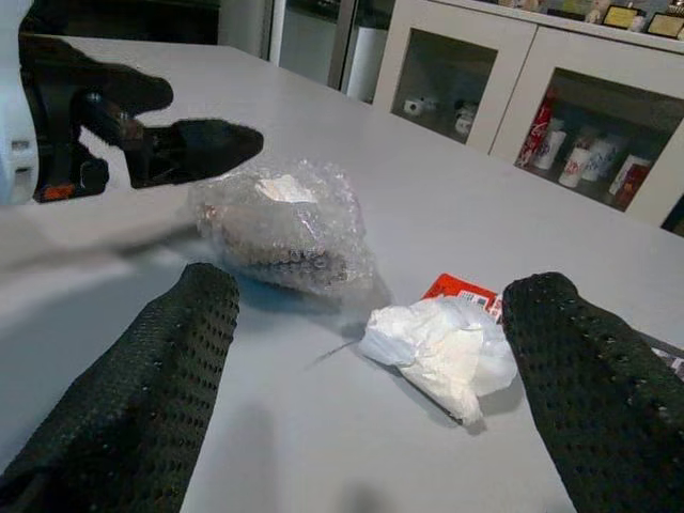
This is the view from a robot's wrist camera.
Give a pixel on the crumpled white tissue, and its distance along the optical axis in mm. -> 438,347, 202 millimeters
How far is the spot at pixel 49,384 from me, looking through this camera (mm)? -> The depth is 174 millimeters.
